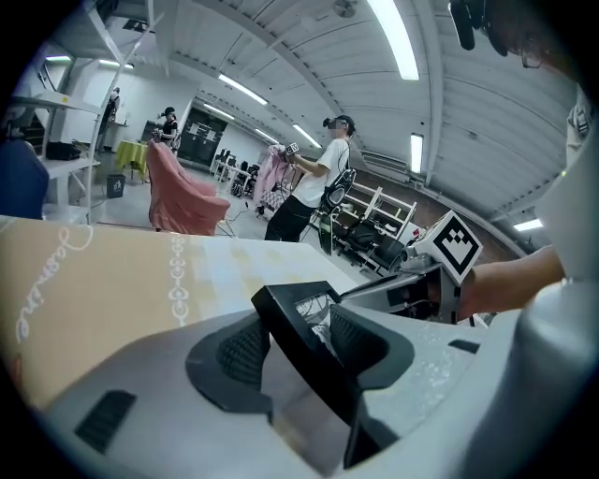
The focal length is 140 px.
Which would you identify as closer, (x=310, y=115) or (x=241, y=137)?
(x=310, y=115)

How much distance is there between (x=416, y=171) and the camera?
241.6cm

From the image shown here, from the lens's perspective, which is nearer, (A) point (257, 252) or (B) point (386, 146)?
(A) point (257, 252)

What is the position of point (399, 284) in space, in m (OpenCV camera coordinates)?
(0.118, 0.058, 0.143)

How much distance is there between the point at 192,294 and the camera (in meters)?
0.12

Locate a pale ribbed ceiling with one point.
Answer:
(497, 112)

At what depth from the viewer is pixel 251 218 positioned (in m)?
2.95

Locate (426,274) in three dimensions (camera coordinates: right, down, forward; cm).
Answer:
(14.9, 4.5, 13.1)

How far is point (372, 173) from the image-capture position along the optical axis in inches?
161.28

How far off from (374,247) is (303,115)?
13.107 feet

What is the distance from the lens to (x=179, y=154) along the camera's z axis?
4515 mm

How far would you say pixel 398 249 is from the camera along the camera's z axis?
2.75 meters

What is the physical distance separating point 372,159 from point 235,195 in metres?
4.18

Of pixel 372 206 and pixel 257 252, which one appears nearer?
pixel 257 252

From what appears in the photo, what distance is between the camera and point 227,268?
183 mm

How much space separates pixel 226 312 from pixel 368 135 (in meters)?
4.08

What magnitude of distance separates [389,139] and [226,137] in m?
6.03

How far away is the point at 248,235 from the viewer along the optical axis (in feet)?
7.26
